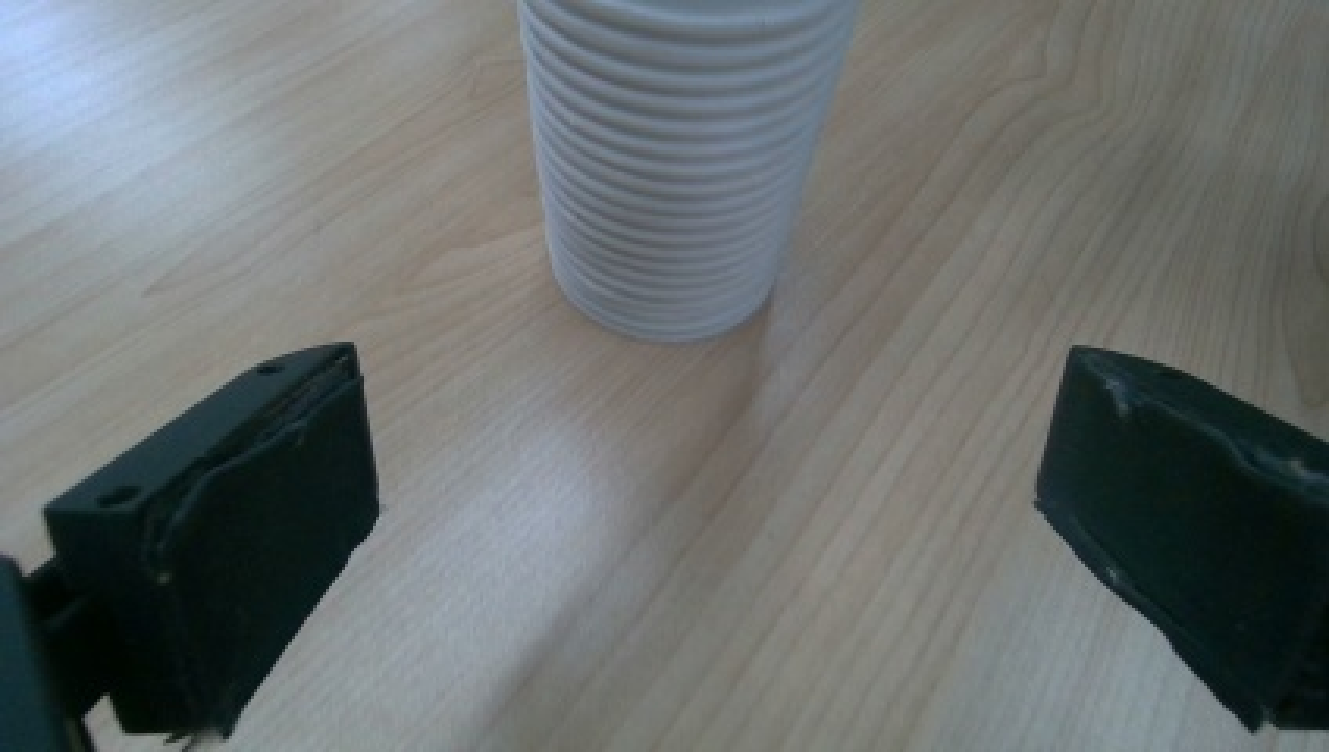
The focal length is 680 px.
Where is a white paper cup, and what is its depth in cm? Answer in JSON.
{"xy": [681, 86], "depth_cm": 12.7}
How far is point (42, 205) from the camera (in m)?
0.213
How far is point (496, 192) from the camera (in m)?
0.227
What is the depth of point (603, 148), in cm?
14.5
